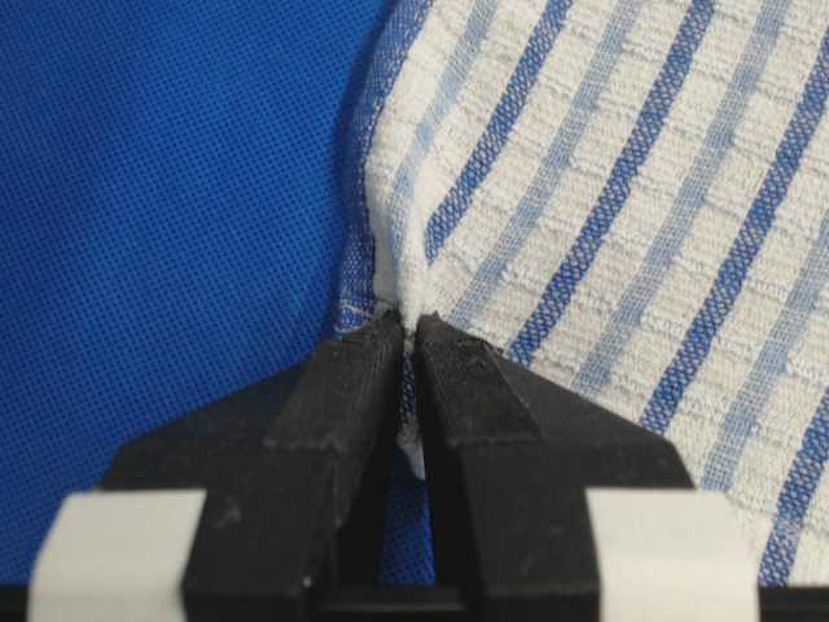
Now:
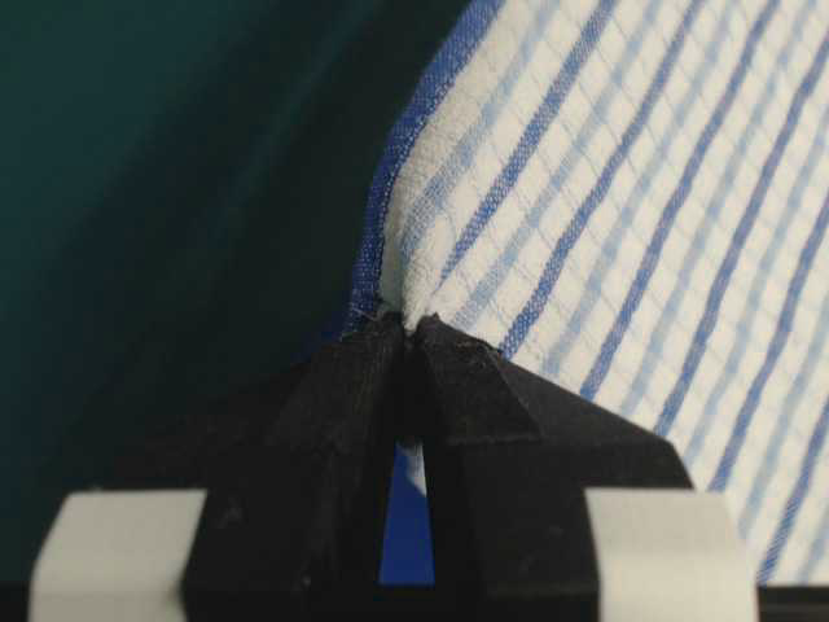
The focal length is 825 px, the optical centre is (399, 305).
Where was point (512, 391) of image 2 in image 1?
on the gripper
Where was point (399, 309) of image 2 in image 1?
moved
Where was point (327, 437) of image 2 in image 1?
on the gripper
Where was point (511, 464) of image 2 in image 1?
on the gripper
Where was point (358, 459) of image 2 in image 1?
on the gripper
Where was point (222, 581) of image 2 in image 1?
on the gripper
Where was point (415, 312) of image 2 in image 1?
moved
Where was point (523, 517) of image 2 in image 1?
on the gripper
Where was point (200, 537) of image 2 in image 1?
on the gripper
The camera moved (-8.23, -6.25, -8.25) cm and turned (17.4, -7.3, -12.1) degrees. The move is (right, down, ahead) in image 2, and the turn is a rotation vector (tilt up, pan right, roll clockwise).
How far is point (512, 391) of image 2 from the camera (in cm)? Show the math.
In image 1: it moves with the camera, so can't triangulate
Depth ≈ 11.0 cm
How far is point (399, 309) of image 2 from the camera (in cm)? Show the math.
In image 1: it moved, so can't triangulate
Depth ≈ 16.2 cm
